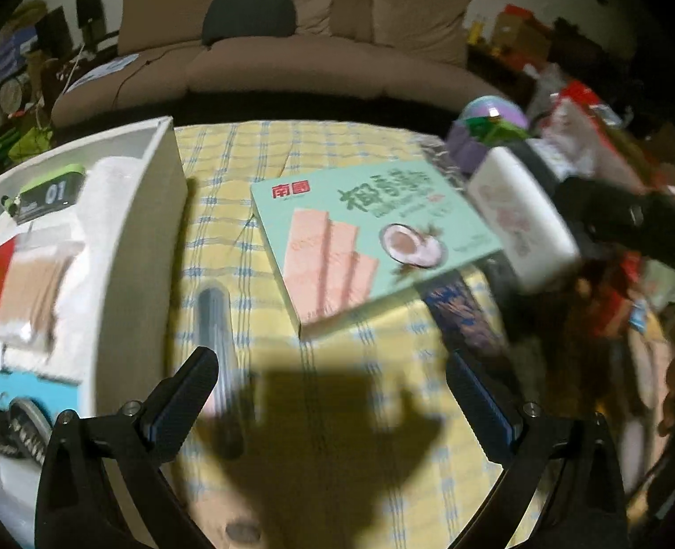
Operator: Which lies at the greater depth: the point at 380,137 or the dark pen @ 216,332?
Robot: That's the point at 380,137.
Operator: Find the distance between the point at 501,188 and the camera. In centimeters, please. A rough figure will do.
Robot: Roughly 26 centimeters.
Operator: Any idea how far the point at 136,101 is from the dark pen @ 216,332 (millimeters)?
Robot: I get 855 millimeters.
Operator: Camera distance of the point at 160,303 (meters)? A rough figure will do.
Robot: 0.17 meters, roughly.
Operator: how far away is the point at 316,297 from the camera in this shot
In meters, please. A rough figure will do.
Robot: The depth is 0.17 meters.
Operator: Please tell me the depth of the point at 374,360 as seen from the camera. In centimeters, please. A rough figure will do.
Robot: 20 centimeters, roughly.
